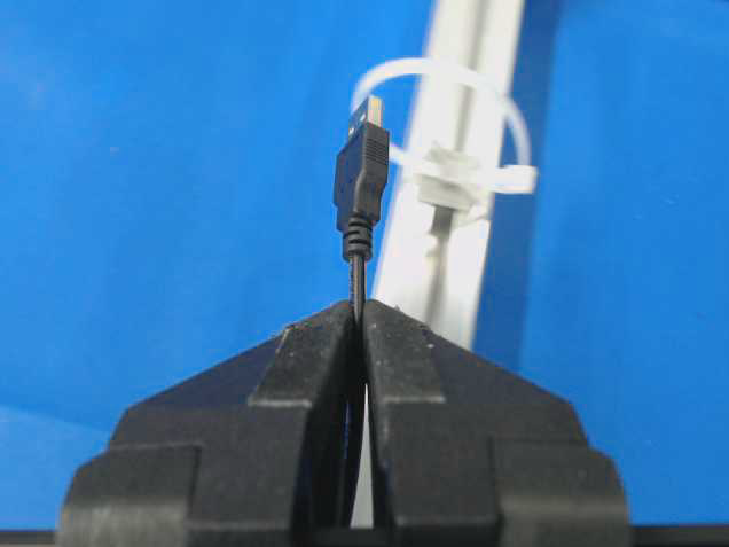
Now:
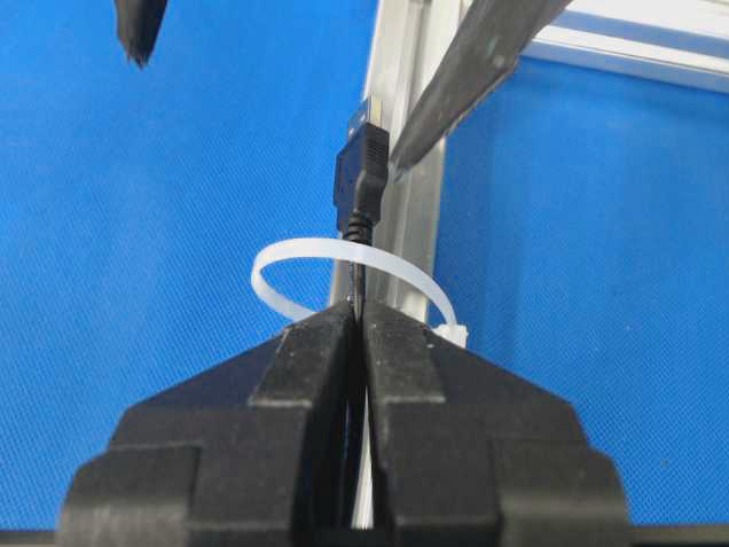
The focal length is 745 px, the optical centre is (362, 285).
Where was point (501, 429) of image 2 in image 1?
on the gripper
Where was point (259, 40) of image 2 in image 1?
out of view
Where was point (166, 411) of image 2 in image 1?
on the gripper
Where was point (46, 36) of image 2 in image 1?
out of view
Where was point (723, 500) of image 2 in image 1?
out of view
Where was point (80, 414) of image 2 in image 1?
[186, 245]
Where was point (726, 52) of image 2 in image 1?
out of view
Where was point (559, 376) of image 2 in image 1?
[607, 238]
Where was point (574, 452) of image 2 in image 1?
on the gripper
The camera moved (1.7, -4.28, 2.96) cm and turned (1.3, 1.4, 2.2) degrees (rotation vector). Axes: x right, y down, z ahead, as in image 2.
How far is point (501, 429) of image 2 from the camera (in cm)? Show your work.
In image 1: it moves with the camera, so can't triangulate
Depth ≈ 8.6 cm
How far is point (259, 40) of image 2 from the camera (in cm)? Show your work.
In image 1: out of view, so can't triangulate
Depth ≈ 28.8 cm
